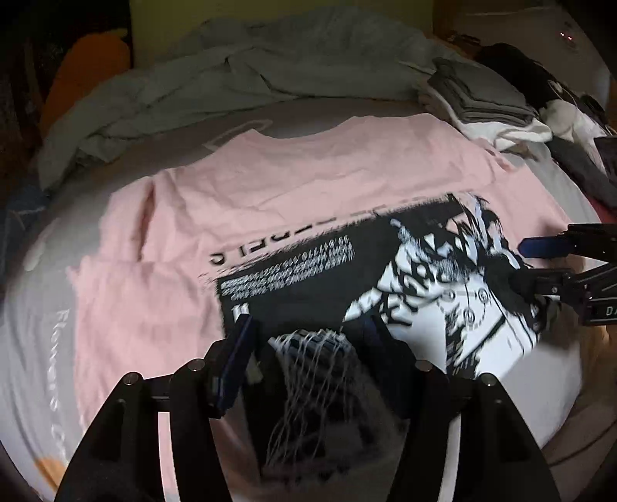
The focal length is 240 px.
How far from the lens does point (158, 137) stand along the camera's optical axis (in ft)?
1.212

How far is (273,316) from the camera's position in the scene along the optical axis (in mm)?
125

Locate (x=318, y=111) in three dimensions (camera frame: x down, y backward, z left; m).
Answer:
(-0.250, -0.351, -0.020)

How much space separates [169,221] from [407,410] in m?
0.213

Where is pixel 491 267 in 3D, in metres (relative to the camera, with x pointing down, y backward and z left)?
(0.007, -0.131, -0.131)

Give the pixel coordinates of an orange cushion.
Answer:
[85, 77]

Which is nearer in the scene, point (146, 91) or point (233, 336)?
point (233, 336)

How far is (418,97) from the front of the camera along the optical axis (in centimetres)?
38.0

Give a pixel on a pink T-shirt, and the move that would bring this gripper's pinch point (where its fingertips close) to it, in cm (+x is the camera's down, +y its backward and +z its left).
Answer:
[309, 182], offset (-10.2, -7.3, -0.2)

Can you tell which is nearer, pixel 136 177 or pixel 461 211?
pixel 461 211

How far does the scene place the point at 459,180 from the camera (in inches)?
7.84

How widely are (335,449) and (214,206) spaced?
0.194 metres

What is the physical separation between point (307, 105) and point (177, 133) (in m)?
0.258

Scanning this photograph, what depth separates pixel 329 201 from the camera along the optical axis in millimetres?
184

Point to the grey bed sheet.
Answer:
(35, 309)

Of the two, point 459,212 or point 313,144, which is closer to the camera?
point 459,212

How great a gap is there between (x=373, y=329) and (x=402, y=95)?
50.4 cm

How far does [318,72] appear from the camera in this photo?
0.371 m

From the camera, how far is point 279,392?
0.326ft

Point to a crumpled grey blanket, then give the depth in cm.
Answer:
(270, 70), 37.2 cm

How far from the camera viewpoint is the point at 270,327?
121mm
